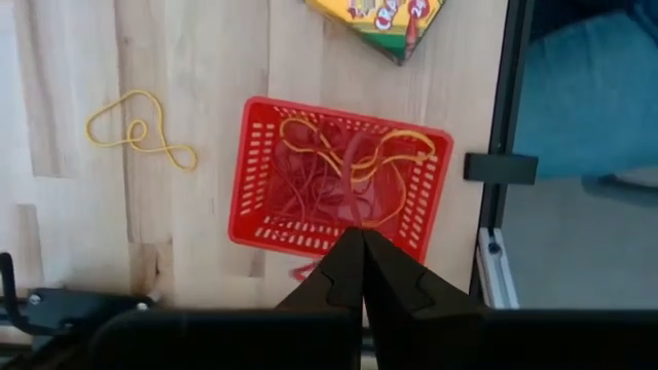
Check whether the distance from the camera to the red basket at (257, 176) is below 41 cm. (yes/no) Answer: Yes
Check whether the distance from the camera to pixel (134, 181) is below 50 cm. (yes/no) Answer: Yes
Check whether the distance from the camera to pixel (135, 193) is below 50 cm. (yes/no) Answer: Yes
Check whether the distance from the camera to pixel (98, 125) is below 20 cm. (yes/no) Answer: No
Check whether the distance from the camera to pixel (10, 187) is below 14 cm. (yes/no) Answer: No
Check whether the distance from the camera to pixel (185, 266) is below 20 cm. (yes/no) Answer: No
